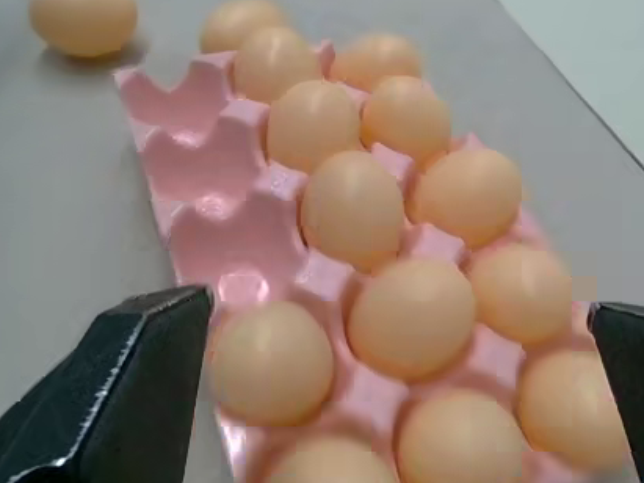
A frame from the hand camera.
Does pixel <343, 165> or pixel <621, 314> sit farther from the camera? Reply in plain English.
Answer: Of pixel <343, 165> and pixel <621, 314>, the more distant from the viewpoint is pixel <343, 165>.
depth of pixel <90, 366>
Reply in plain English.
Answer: The camera sees pixel <90, 366> at a depth of 6.8 cm.
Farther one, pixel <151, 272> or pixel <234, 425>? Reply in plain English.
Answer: As for pixel <151, 272> and pixel <234, 425>, the farther away is pixel <151, 272>.
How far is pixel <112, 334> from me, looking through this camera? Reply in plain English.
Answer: The camera is separated from pixel <112, 334> by 7.3 cm.
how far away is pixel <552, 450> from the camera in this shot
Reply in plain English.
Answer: The distance between the camera and pixel <552, 450> comes out to 18.7 cm.
